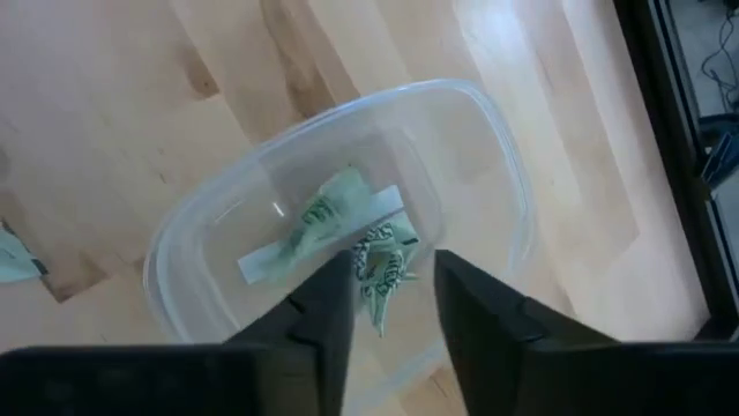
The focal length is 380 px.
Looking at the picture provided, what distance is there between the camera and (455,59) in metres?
0.204

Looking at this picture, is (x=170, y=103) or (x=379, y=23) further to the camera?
(x=379, y=23)

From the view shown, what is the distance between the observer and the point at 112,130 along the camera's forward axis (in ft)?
0.453

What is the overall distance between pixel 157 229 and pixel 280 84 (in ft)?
0.255

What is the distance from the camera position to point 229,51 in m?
0.155

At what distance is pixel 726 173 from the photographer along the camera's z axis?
26.7 cm

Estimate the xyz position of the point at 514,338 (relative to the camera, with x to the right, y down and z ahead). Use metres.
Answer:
(0.024, 0.022, 0.061)

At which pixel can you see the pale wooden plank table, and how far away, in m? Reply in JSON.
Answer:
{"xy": [173, 104], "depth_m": 0.146}

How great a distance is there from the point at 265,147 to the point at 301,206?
30mm

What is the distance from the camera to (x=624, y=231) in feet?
0.873

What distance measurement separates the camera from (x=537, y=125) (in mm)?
230

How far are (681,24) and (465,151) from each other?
22.2cm

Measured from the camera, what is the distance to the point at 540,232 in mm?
231

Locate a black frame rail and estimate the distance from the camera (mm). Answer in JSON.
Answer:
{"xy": [681, 127], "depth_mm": 270}

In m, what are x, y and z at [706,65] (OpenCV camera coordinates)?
(0.266, -0.111, 0.293)

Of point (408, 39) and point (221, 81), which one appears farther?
point (408, 39)

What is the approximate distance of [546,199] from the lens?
233mm

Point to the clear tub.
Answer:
(485, 150)

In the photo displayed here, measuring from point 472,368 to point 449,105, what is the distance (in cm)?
15.3

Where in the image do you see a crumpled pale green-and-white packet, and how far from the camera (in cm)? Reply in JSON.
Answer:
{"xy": [383, 268], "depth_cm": 16.6}
